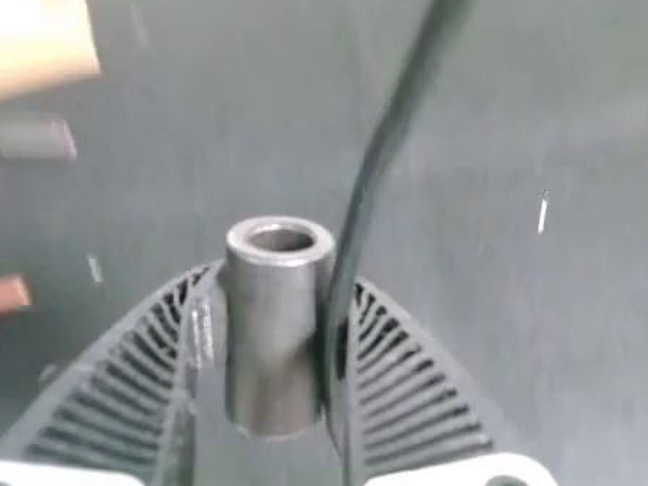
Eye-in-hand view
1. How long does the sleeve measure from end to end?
approx. 4.2 cm
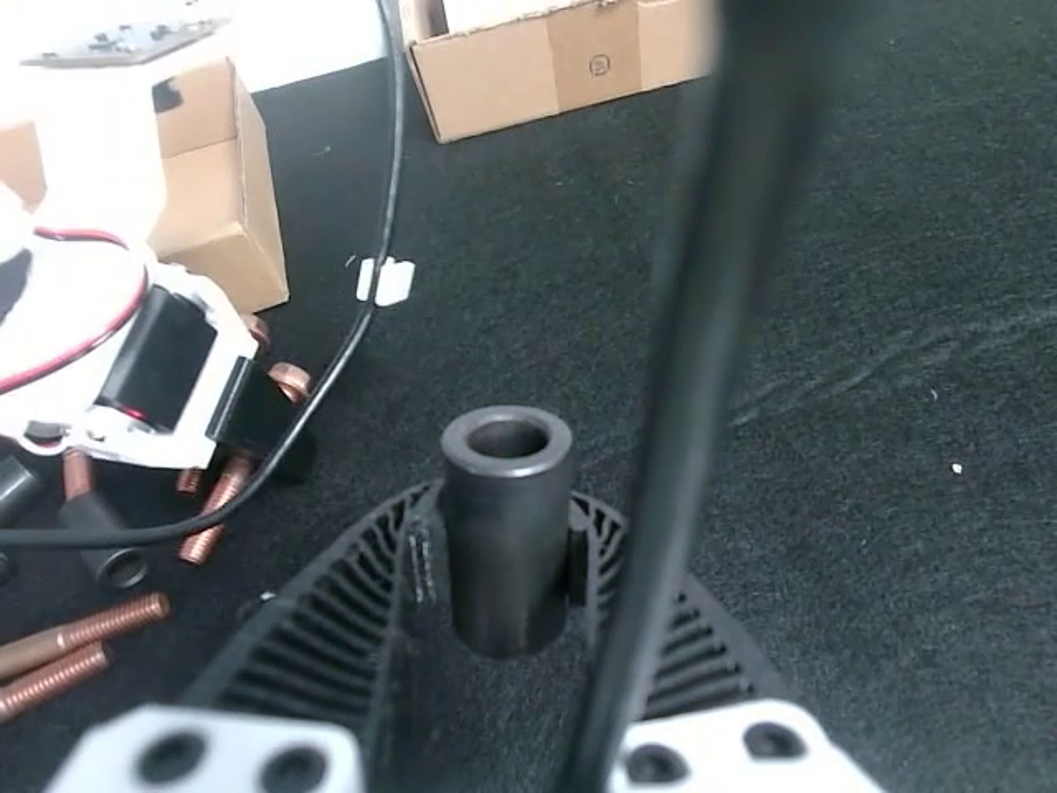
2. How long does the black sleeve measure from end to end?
approx. 4.1 cm
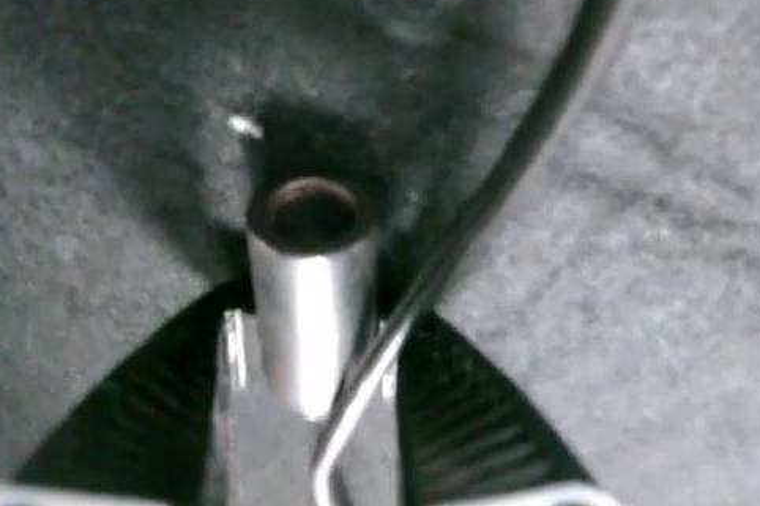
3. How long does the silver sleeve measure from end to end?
approx. 4.1 cm
